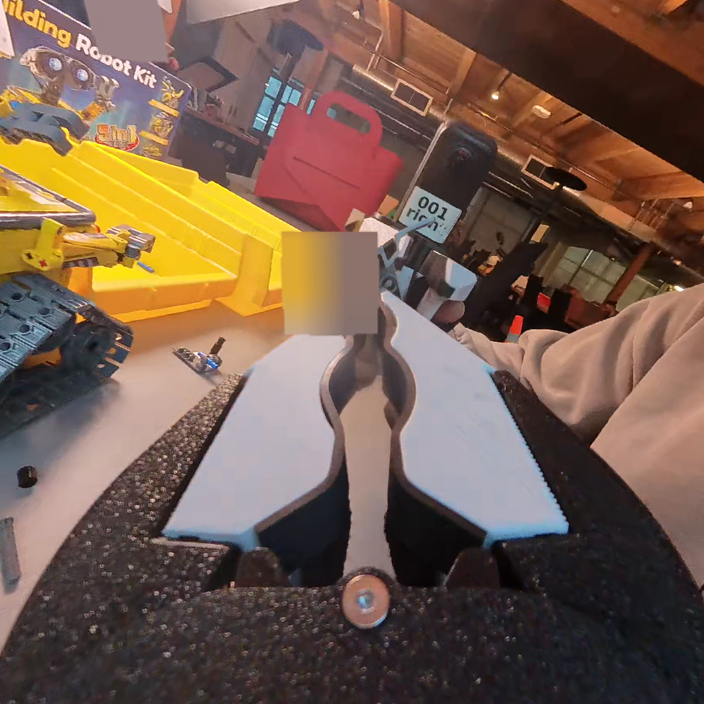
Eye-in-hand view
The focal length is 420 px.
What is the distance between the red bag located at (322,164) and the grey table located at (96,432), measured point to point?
94.5 cm.
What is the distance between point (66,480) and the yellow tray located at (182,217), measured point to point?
36.3 cm.
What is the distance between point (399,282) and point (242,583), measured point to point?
20.3 cm.
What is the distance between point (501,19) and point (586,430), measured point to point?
442.9 cm.
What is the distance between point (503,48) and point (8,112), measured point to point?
451.9 cm.
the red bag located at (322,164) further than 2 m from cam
No.
